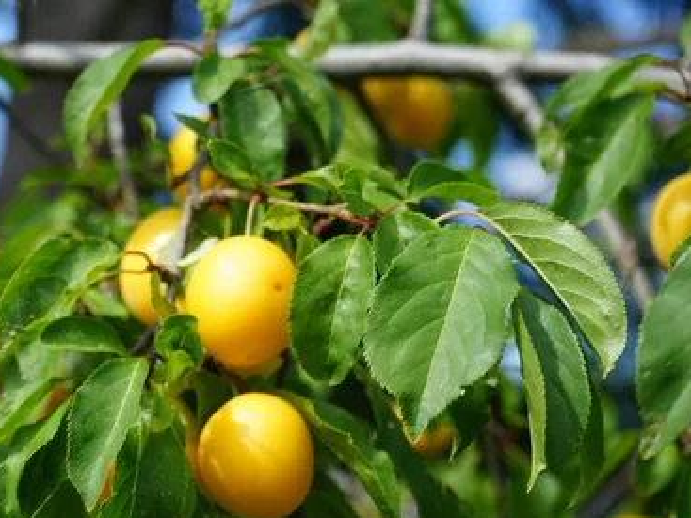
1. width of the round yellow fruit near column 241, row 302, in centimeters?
2.8
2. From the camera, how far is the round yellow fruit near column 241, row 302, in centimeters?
37.4
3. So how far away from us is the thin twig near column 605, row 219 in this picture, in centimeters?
52.9
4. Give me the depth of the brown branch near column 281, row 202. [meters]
0.394
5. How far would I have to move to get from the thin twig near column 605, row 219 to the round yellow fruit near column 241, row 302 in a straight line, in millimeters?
196
